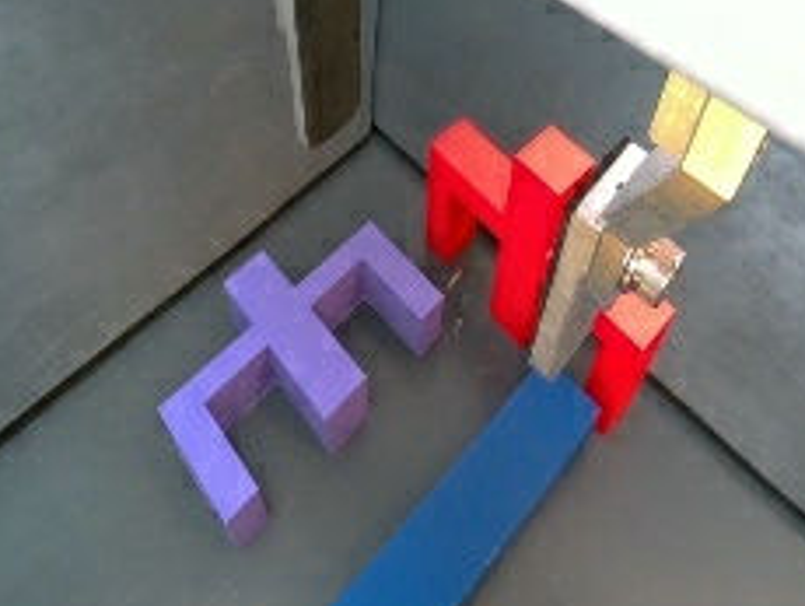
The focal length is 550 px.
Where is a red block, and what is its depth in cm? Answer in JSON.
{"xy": [631, 334], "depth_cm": 27.3}
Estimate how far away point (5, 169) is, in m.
0.310
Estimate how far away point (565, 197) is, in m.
0.279
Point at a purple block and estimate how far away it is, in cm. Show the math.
Location: (285, 341)
Edges: (234, 318), (353, 432)
Size in the image = √((353 − 234)² + (432 − 318)²) = 165 px
Actual size ≈ 9.4 cm
Distance from the camera = focal length × actual size / size in the image = 550 × 9.4 / 165 = 31.3 cm
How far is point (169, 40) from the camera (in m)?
0.352
